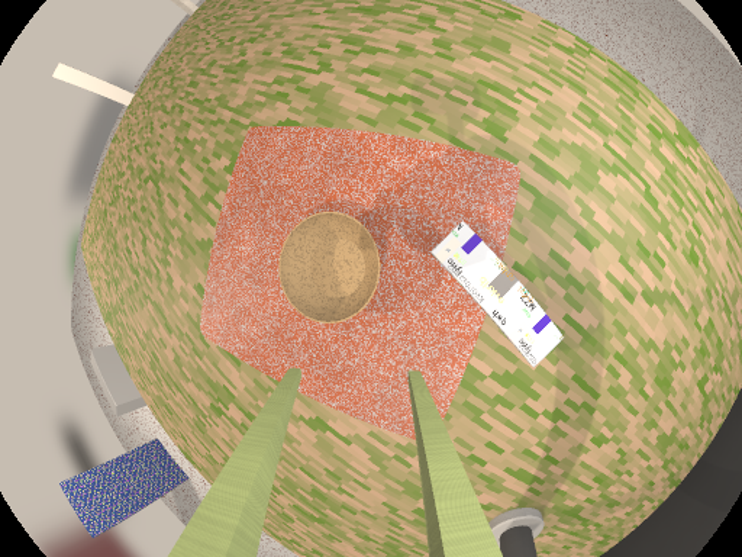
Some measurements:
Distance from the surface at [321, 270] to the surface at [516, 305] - 20.7 cm
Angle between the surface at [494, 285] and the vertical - 90°
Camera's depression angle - 75°
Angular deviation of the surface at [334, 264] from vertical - 90°
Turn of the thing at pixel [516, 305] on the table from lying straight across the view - 46°
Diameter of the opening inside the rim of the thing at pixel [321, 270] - 11.0 cm
